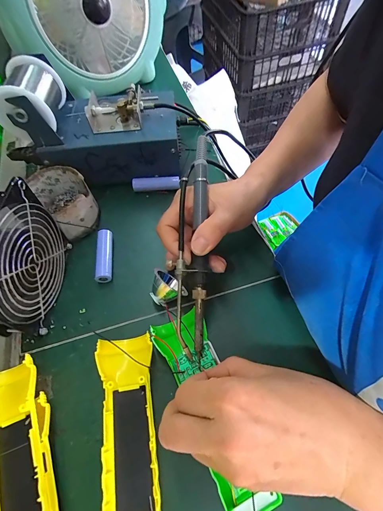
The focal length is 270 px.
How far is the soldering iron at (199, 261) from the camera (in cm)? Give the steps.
Edge pixels: (198, 138), (198, 364)
True span across the view ≈ 21.2 cm
Span in pixels = 364 - 138 = 226 px
Distance from the camera = focal length * true span / span in pixels = 270 * 21.2 / 226 = 25.3 cm
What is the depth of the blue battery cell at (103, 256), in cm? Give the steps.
Edge pixels: (104, 229), (103, 283)
True span across the view ≈ 6.6 cm
Span in pixels = sqrt((104 - 103)^2 + (283 - 229)^2) = 54 px
Distance from the camera = focal length * true span / span in pixels = 270 * 6.6 / 54 = 33.0 cm
